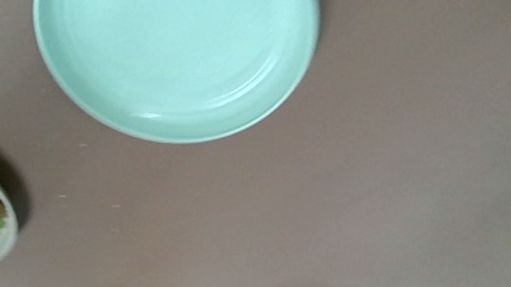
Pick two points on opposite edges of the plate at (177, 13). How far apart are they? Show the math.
True size ≈ 19.7 cm
Edge pixels: (34, 13), (318, 13)
Size in the image = 318 − 34 = 284 px
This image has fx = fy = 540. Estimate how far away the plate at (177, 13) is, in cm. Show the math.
Distance from the camera = focal length × true size ÷ size in the image = 540 × 19.7 ÷ 284 = 37.5 cm
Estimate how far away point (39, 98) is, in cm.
45.8
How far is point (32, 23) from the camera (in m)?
0.407
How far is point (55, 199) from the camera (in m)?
0.549
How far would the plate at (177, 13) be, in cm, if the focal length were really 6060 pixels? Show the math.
Distance from the camera = focal length × true size ÷ size in the image = 6060 × 19.7 ÷ 284 = 420.4 cm
